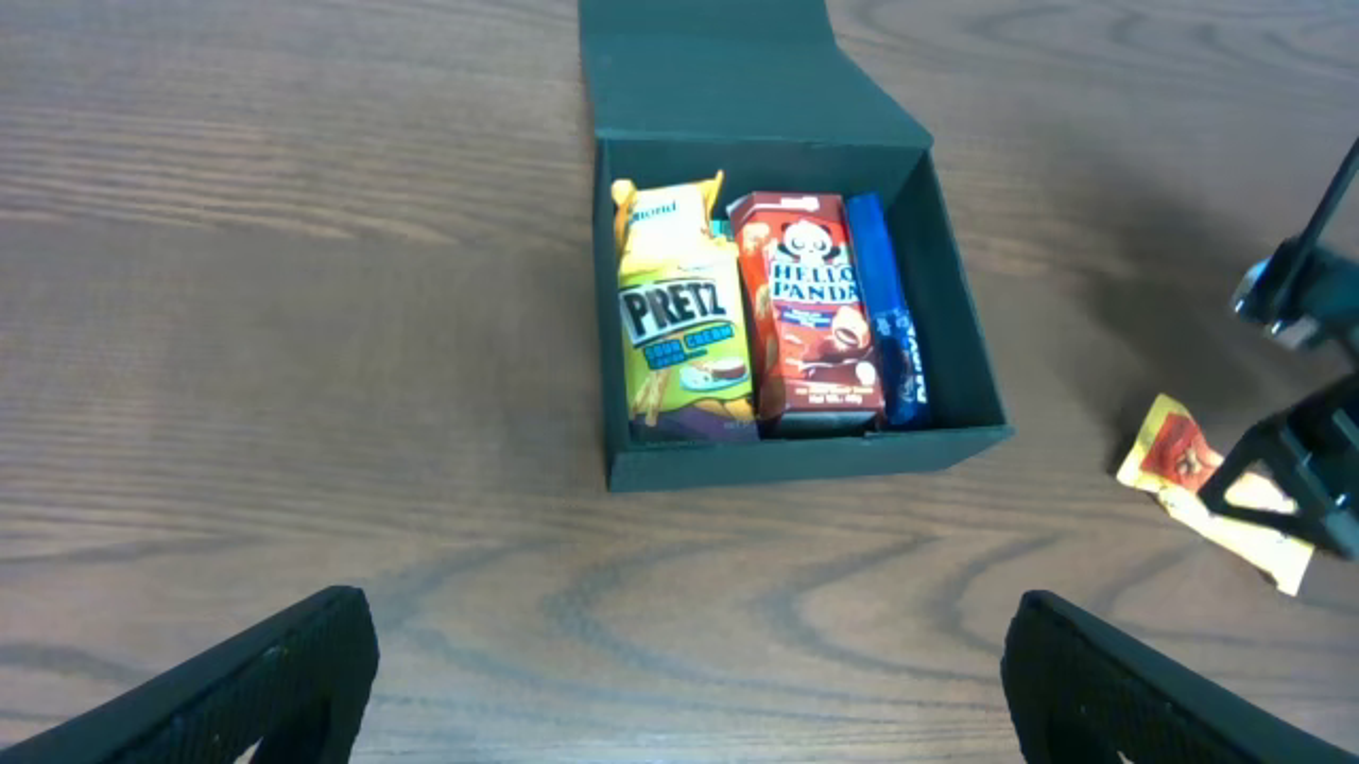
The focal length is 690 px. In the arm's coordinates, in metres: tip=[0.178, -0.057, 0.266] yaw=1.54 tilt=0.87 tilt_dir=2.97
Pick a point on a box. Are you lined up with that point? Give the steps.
Box: at (729, 88)
Going straight down, the gripper lands at: (591, 662)
Gap right in the picture ≈ 0.066 m
Gap up in the picture ≈ 0.344 m
Picture right, in the arm's axes = (cos(yaw), sin(yaw)) = (cos(1.54), sin(1.54)) = (0.031, 1.000)
Picture up, in the arm's axes = (-sin(yaw), cos(yaw)) = (-1.000, 0.031)
Move = gap right * picture right + gap up * picture up = 0.066 * (0.031, 1.000) + 0.344 * (-1.000, 0.031) = (-0.342, 0.077) m
New position = tip + move = (0.178, -0.057) + (-0.342, 0.077) = (-0.164, 0.020) m
Distance to move = sqrt((-0.342)^2 + 0.077^2) = 0.351 m
Lined up (within 0.02 m)? 0.351 >= 0.02, so no
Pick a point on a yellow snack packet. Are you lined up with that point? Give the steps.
Yellow snack packet: at (1173, 463)
Going straight down, the gripper lands at: (591, 662)
Gap right in the picture ≈ 0.344 m
Gap up in the picture ≈ 0.114 m
Picture right, in the arm's axes = (cos(yaw), sin(yaw)) = (cos(1.54), sin(1.54)) = (0.031, 1.000)
Picture up, in the arm's axes = (-sin(yaw), cos(yaw)) = (-1.000, 0.031)
Move = gap right * picture right + gap up * picture up = 0.344 * (0.031, 1.000) + 0.114 * (-1.000, 0.031) = (-0.103, 0.348) m
New position = tip + move = (0.178, -0.057) + (-0.103, 0.348) = (0.075, 0.291) m
Distance to move = sqrt((-0.103)^2 + 0.348^2) = 0.363 m
Lined up (within 0.02 m)? 0.363 >= 0.02, so no
